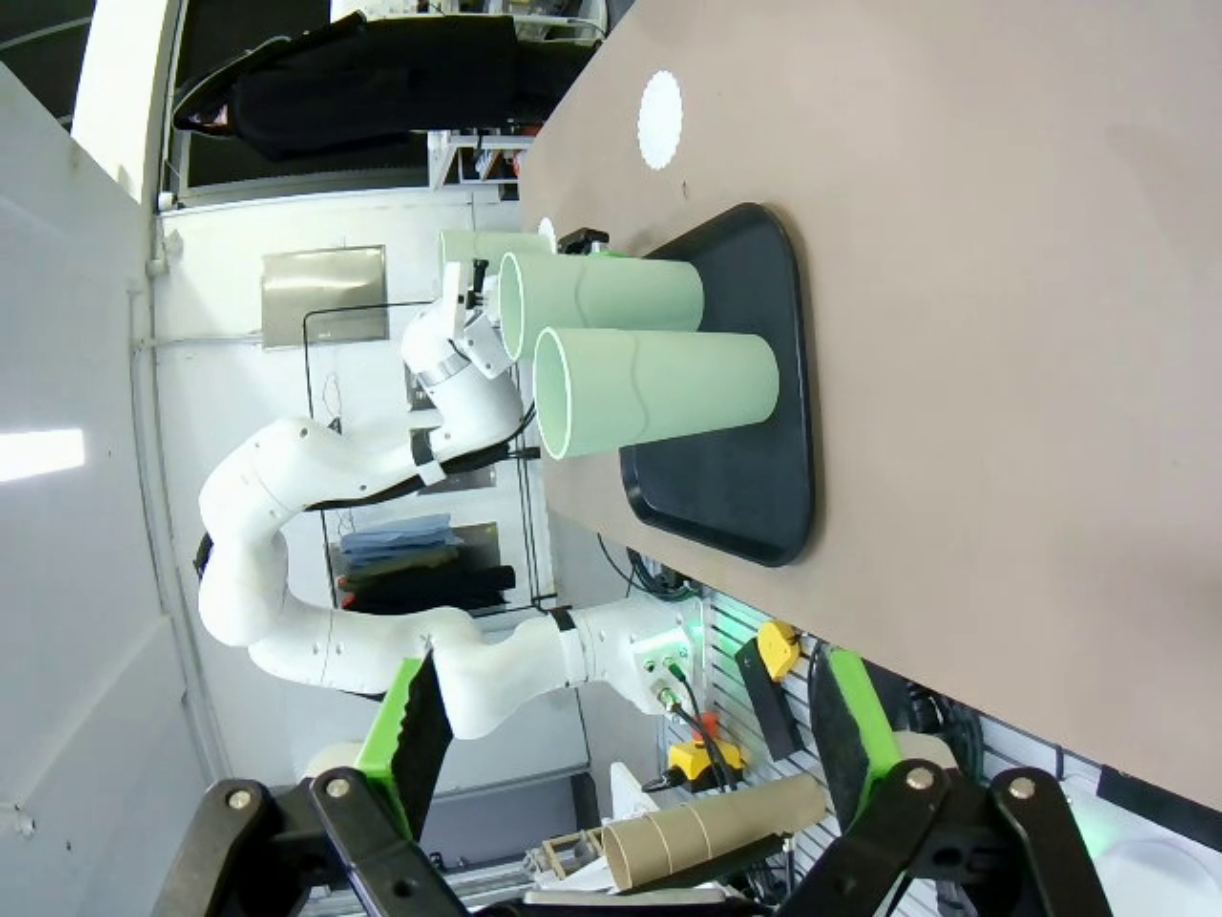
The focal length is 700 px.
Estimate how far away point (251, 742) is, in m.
3.746
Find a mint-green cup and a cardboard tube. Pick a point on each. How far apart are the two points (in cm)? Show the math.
Mint-green cup: at (613, 390), depth ≈ 42.5 cm
Cardboard tube: at (669, 841), depth ≈ 65.1 cm
Gap across the image ≈ 43.3 cm
Depth gap = 65.1 - 42.5 = 22.6 cm
Total distance = √(gap across the image² + depth gap²) = √(43.3² + 22.6²) = 48.8 cm
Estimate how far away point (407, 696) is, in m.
0.121
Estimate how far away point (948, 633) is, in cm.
34.8
